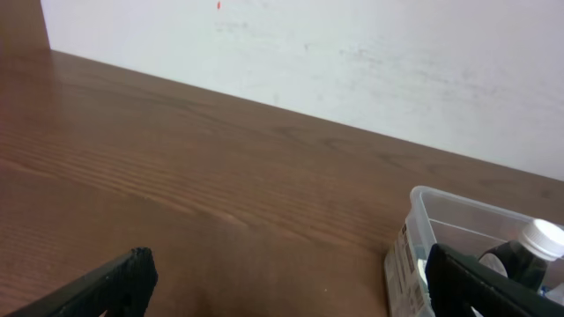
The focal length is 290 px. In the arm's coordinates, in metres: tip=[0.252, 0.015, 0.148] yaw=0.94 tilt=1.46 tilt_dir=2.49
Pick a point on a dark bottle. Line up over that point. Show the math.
Dark bottle: at (517, 259)
Where the gripper would land: below the picture
Error right in the picture ≈ 0.229 m
Error up in the picture ≈ 0.100 m
Picture right, in the arm's axes = (cos(yaw), sin(yaw)) = (cos(0.94), sin(0.94)) = (0.590, 0.808)
Picture up, in the arm's axes = (-sin(yaw), cos(yaw)) = (-0.808, 0.590)
Move = error right × picture right + error up × picture up = 0.229 × (0.590, 0.808) + 0.100 × (-0.808, 0.590) = (0.054, 0.244) m
Goal = tip + move = (0.252, 0.015) + (0.054, 0.244) = (0.306, 0.259) m
Length of the move = √(0.054² + 0.244²) = 0.250 m
Lined up before the move (within 0.02 m)? 0.250 ≥ 0.02, so no
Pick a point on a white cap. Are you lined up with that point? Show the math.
White cap: at (541, 237)
Where the gripper would land: below the picture
Error right in the picture ≈ 0.231 m
Error up in the picture ≈ 0.102 m
Picture right, in the arm's axes = (cos(yaw), sin(yaw)) = (cos(0.94), sin(0.94)) = (0.590, 0.808)
Picture up, in the arm's axes = (-sin(yaw), cos(yaw)) = (-0.808, 0.590)
Move = error right × picture right + error up × picture up = 0.231 × (0.590, 0.808) + 0.102 × (-0.808, 0.590) = (0.054, 0.247) m
Goal = tip + move = (0.252, 0.015) + (0.054, 0.247) = (0.306, 0.262) m
Length of the move = √(0.054² + 0.247²) = 0.253 m
Lined up (within 0.02 m)? 0.253 ≥ 0.02, so no
